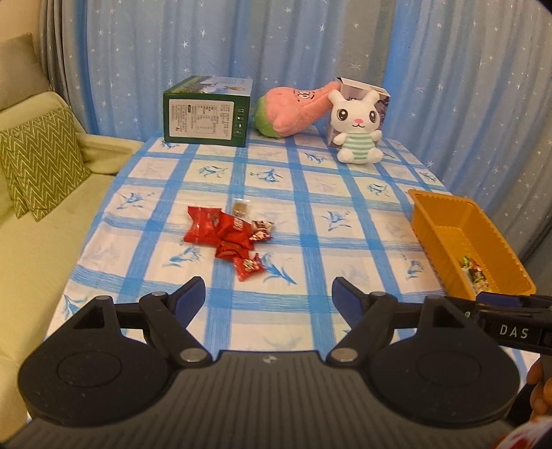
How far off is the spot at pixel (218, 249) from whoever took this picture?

13.2in.

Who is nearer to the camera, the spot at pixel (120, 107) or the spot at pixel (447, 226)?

The spot at pixel (447, 226).

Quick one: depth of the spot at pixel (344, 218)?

17.6in.

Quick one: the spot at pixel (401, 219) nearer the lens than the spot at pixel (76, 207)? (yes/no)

Yes.

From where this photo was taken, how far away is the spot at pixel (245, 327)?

10.8in.

